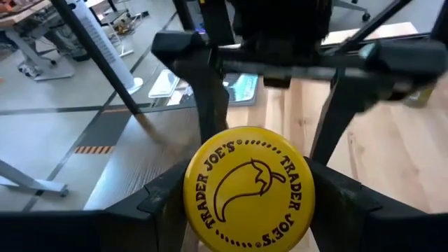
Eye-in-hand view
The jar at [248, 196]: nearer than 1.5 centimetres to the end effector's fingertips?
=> no
